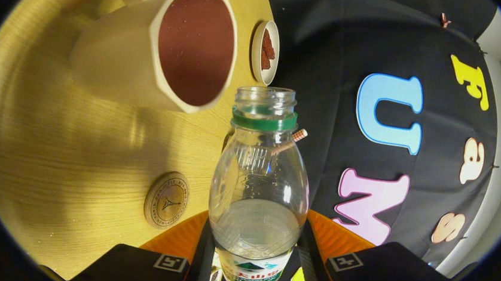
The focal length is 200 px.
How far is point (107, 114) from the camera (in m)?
0.143
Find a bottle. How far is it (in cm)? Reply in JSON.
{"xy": [260, 186], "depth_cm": 9.6}
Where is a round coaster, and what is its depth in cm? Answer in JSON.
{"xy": [170, 190], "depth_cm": 25.0}
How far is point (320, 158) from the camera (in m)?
0.621
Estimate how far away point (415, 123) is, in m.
0.566
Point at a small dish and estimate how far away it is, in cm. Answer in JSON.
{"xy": [260, 73], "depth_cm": 46.4}
